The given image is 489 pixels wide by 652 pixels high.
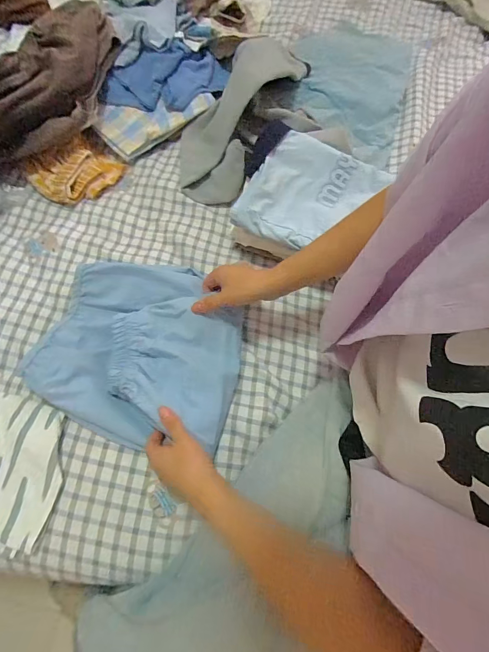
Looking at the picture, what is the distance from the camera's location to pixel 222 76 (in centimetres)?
63.3

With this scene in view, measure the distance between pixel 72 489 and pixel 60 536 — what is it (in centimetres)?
4.7

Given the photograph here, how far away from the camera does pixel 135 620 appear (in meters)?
0.32

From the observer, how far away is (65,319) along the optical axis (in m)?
0.47

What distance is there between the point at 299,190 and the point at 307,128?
0.15 metres

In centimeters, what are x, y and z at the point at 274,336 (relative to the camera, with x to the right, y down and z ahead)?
(4.4, 1.3, 48.8)

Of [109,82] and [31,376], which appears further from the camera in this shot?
[109,82]

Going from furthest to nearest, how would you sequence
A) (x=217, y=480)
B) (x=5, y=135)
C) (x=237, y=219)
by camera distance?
1. (x=5, y=135)
2. (x=237, y=219)
3. (x=217, y=480)

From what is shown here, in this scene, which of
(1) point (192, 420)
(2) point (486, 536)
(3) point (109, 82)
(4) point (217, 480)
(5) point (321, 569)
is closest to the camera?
(2) point (486, 536)

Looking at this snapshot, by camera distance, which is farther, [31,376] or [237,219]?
[237,219]

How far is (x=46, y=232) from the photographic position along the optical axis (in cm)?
54.4

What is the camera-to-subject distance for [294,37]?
688mm

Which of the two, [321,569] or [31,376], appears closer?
[321,569]

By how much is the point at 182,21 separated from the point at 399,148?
0.46 meters

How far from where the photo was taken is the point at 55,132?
0.56 m

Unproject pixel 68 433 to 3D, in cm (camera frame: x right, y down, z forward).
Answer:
(-21.0, 12.7, 42.7)

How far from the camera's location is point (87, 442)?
42.5cm

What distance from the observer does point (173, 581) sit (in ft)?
1.17

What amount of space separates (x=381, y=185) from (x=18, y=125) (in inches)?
21.93

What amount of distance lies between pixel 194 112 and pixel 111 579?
2.253ft

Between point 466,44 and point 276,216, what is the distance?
0.67m

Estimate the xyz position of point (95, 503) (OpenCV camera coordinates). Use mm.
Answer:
(-167, 198, 406)

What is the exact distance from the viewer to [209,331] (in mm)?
440
